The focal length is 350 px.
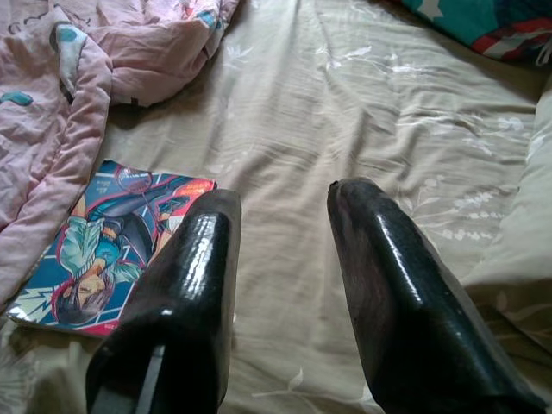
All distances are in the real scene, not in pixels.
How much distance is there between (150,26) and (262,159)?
0.929 feet

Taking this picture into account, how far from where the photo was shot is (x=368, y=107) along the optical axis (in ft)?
2.004

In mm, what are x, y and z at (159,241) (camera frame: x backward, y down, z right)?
(-397, 42, -134)

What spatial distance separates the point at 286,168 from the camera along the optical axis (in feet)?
1.660

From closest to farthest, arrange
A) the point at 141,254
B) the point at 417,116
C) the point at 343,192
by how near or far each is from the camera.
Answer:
the point at 343,192, the point at 141,254, the point at 417,116

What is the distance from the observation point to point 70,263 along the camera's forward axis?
369 millimetres

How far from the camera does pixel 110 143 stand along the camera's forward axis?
50.2cm

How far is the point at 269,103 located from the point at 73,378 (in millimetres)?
469

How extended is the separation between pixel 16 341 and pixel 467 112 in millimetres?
740

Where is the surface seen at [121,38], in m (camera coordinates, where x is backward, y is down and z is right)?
(-0.542, -0.266, -0.245)

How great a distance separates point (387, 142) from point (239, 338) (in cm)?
38.7

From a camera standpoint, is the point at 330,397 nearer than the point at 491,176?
Yes

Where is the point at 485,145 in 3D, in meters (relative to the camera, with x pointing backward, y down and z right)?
(-0.585, -0.104, 0.359)

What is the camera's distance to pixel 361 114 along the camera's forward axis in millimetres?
595

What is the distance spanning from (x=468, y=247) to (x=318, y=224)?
0.654 ft

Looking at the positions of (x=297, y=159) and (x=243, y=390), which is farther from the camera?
(x=297, y=159)

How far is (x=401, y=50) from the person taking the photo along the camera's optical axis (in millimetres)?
739

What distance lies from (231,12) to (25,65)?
397 millimetres

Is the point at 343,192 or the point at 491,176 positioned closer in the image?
the point at 343,192

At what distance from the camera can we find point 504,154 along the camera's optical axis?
1.886 ft

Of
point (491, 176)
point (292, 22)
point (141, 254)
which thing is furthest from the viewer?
point (292, 22)

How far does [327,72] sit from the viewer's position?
66.5 centimetres

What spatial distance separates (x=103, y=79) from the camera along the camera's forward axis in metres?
0.493
